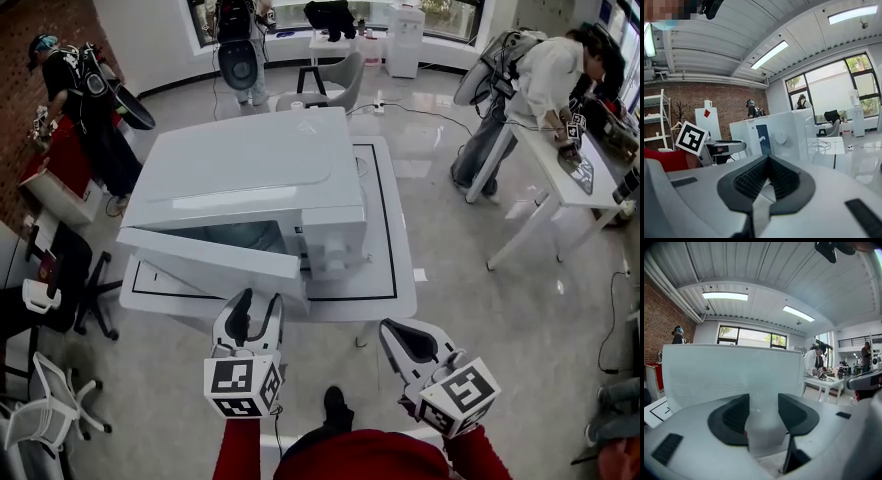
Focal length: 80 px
What's the straight distance from the microwave at 778,135 over to the spot at 764,84?
Answer:
3.49 metres
What's the straight distance from the spot at 836,74 over to the spot at 806,75?
Answer:
1.13 metres
What's the straight distance from the spot at 798,65 over to the spot at 765,187?
Answer:
3.45 metres
